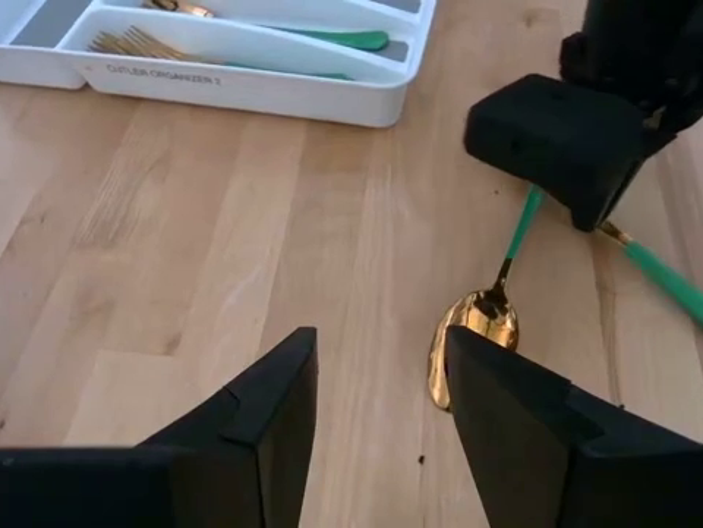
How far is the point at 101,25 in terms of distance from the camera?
0.364 metres

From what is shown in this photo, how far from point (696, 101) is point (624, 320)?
11.4 centimetres

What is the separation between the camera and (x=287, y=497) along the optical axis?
75 millimetres

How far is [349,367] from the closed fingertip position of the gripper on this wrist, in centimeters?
15.1

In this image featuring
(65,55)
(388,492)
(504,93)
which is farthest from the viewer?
(65,55)

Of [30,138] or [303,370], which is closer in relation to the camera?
[303,370]

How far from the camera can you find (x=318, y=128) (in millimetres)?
347

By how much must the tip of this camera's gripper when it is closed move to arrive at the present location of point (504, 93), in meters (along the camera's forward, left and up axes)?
(0.092, -0.057, 0.092)

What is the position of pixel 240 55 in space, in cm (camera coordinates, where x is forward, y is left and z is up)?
(36.7, 8.6, 16.2)

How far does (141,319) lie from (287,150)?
15.1cm

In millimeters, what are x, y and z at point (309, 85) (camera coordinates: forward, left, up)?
(322, 29, 121)

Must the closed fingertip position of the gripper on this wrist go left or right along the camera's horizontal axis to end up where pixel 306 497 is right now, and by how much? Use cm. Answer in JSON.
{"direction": "left", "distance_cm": 2.9}

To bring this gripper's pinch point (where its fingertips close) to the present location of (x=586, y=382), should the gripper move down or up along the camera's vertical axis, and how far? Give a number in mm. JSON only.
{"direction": "down", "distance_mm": 41}

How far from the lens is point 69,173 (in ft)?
1.111

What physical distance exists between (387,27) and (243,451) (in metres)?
0.399

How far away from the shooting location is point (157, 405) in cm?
25.0

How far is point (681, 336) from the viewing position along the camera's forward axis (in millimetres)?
255

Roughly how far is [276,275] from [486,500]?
0.218 meters

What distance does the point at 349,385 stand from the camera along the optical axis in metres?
0.251

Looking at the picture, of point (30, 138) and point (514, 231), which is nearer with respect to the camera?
point (514, 231)

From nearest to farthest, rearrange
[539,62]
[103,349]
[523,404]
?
1. [523,404]
2. [103,349]
3. [539,62]

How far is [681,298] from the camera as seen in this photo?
0.852 ft

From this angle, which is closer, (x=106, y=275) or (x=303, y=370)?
(x=303, y=370)

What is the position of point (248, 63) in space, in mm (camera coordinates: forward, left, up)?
(372, 81, 157)

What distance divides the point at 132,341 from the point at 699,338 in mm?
312

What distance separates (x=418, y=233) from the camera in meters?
0.297

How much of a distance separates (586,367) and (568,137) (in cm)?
13.1
